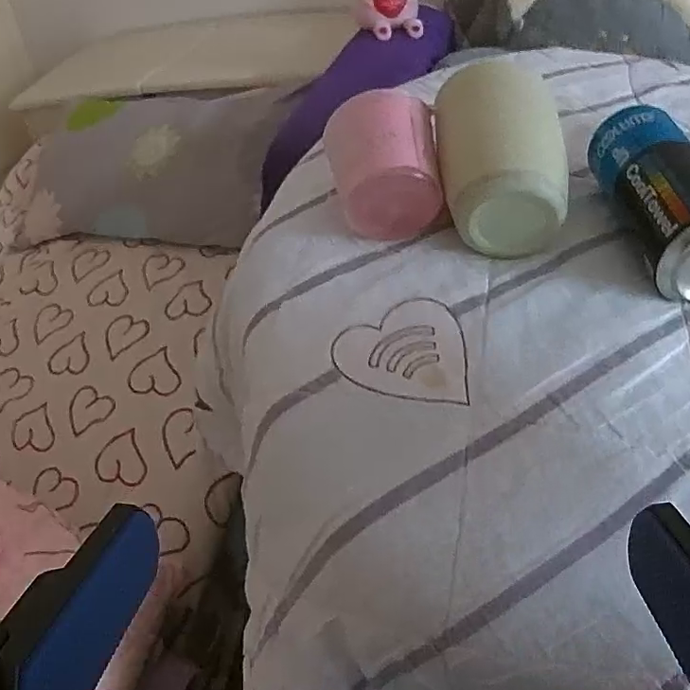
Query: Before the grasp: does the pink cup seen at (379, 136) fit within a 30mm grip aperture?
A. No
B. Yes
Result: A
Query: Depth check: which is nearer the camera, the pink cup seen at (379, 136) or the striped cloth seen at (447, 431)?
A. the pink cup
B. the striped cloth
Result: B
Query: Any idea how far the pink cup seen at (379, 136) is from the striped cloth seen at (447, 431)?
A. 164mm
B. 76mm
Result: A
